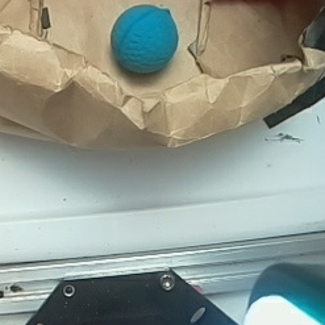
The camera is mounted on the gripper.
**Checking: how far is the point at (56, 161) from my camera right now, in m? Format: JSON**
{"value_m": 0.309}

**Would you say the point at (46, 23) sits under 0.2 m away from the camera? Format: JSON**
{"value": false}

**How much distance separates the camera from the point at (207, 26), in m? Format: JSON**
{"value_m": 0.323}

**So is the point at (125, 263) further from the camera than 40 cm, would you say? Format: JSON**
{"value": false}

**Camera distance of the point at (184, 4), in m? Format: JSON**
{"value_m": 0.317}

